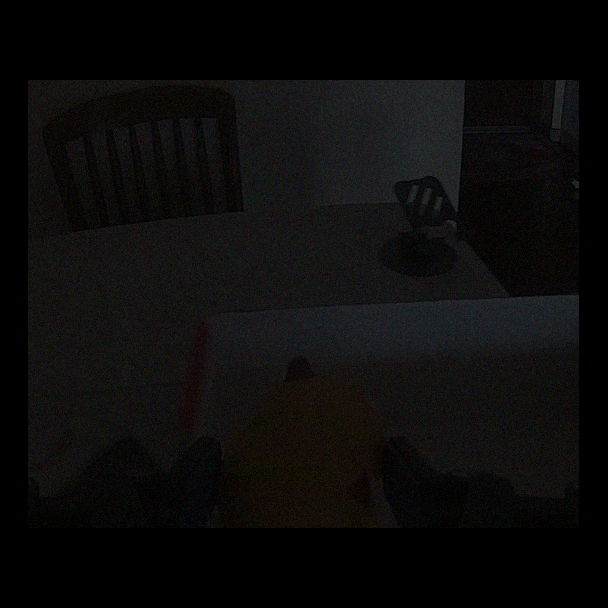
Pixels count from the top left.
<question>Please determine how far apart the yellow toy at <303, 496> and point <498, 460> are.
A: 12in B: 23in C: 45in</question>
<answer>A</answer>
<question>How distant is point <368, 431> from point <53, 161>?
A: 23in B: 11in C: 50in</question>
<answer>C</answer>
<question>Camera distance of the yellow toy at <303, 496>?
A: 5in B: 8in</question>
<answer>A</answer>
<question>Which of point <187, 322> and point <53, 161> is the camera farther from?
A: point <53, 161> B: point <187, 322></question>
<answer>A</answer>
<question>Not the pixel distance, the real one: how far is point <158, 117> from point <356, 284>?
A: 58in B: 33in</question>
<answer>B</answer>
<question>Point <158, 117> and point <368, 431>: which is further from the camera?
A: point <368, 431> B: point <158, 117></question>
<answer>B</answer>
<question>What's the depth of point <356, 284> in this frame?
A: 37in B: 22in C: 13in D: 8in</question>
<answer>B</answer>
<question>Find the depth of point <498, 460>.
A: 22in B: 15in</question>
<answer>B</answer>
